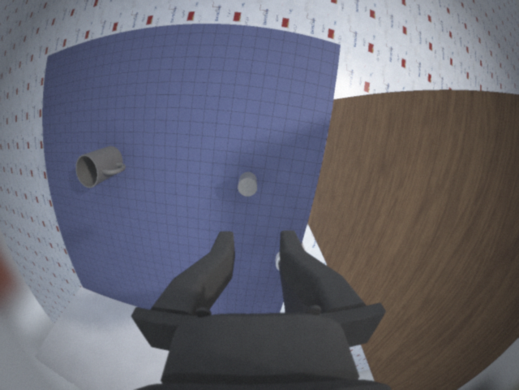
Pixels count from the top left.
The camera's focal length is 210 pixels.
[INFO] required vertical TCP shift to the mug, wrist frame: Up 1.7 cm
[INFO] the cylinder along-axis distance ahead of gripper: 29.0 cm
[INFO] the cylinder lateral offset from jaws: Left 1.7 cm
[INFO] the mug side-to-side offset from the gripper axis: Left 33.0 cm
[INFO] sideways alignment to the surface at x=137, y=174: Left 29.1 cm
